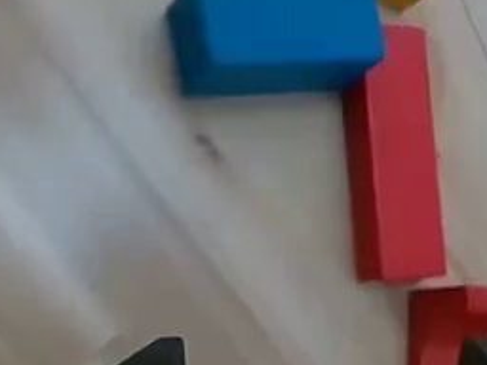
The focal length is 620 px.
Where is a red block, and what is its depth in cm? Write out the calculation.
Position in the image: (389, 111)
Edges: (346, 157), (434, 150)
Size in pixels = sqrt((434 - 346)**2 + (157 - 150)**2) = 88 px
True size ~ 3.1 cm
Distance = focal length * true size / size in pixels = 620 * 3.1 / 88 = 21.8 cm
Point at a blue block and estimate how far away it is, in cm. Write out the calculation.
Position in the image: (274, 25)
Edges: (170, 31), (381, 31)
Size in pixels = 381 - 170 = 211 px
True size ~ 6.6 cm
Distance = focal length * true size / size in pixels = 620 * 6.6 / 211 = 19.4 cm
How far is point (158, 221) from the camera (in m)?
0.19
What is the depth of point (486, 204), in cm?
24.8
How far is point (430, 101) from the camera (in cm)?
22.1
